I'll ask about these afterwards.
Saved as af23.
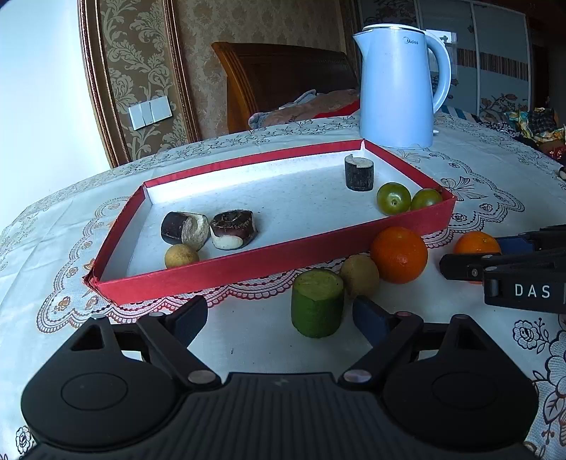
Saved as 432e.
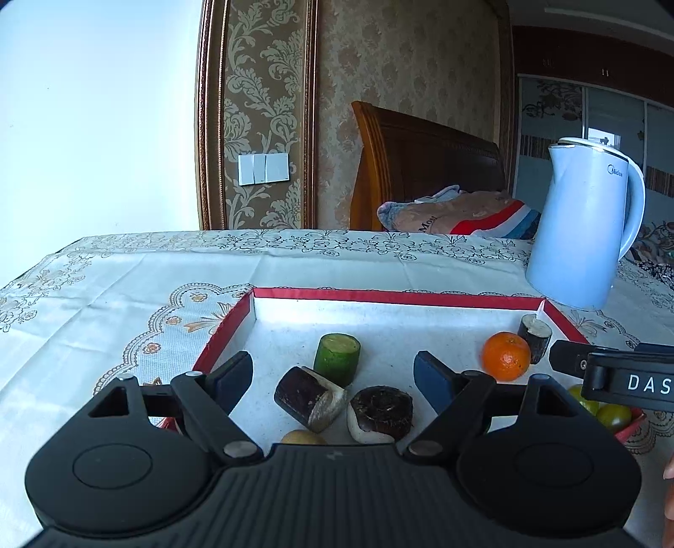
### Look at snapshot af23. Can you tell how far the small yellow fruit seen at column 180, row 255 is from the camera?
Roughly 7.6 in.

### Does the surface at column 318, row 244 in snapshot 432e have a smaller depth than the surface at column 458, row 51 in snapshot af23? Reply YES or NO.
YES.

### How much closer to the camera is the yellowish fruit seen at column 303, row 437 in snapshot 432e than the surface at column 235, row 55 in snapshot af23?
35.1 in.

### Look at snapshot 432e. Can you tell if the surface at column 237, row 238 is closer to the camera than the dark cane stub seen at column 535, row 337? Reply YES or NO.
NO.

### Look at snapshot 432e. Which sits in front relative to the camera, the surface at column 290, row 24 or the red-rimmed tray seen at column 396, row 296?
The red-rimmed tray seen at column 396, row 296.

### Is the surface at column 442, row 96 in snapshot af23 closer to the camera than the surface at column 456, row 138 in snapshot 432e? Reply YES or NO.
YES.

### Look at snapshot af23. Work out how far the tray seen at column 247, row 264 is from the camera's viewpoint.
Roughly 7.3 in.

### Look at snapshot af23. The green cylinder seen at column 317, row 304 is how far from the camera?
Roughly 5.6 in.

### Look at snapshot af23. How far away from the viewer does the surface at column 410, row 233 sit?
Roughly 6.9 in.

